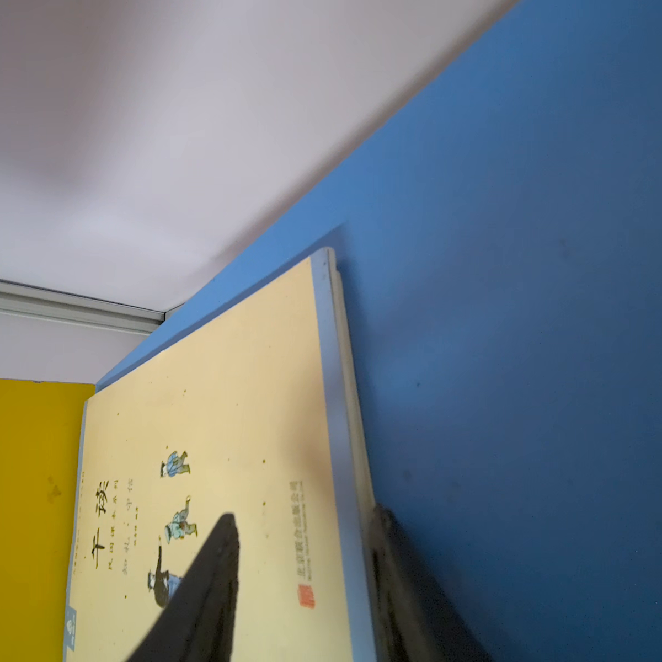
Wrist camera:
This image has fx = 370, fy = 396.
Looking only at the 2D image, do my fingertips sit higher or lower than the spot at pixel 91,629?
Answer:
higher
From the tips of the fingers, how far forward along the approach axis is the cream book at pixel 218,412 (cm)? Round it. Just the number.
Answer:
6
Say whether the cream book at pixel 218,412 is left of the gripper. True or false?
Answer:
true
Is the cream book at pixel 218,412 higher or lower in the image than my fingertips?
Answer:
higher
